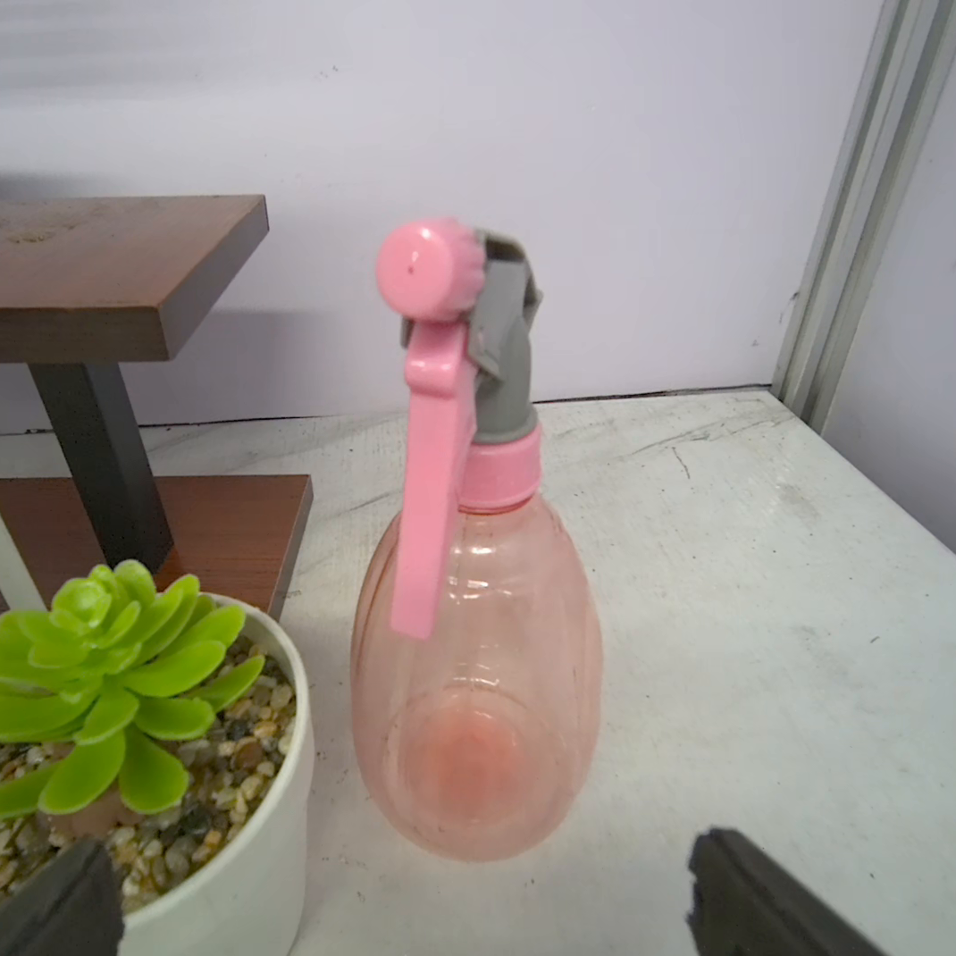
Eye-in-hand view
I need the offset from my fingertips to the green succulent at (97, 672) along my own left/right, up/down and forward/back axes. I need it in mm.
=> left: 65, up: 4 and forward: 39
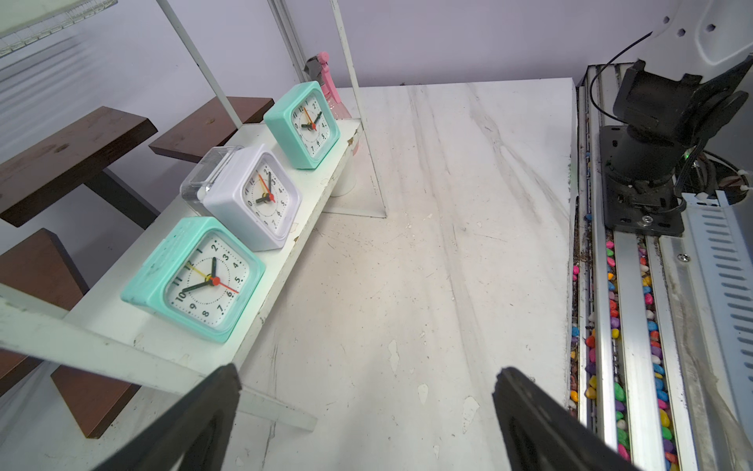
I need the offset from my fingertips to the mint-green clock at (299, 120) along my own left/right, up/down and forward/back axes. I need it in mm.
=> left: 69, up: 63 and forward: 213
